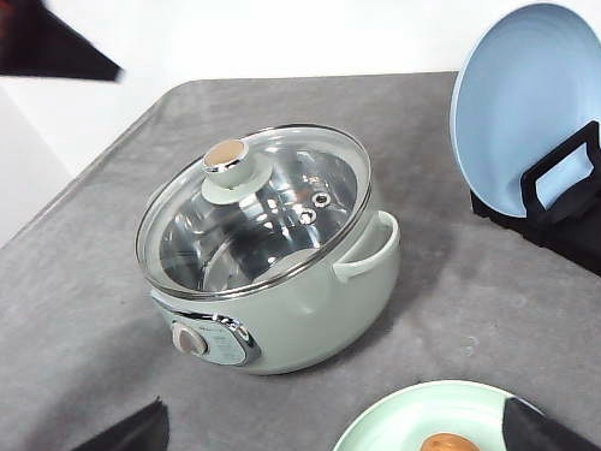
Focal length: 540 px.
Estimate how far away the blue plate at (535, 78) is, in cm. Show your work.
Real size ≈ 19.0 cm
Edges: (459, 165), (598, 41)
Apparent size = √((598 - 459)² + (165 - 41)²) = 186 px
Distance from the camera = focal length · real size / apparent size = 540 · 19.0 / 186 = 55.2 cm
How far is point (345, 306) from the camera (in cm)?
48.2
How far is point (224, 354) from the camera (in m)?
0.49
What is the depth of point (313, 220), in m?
0.60
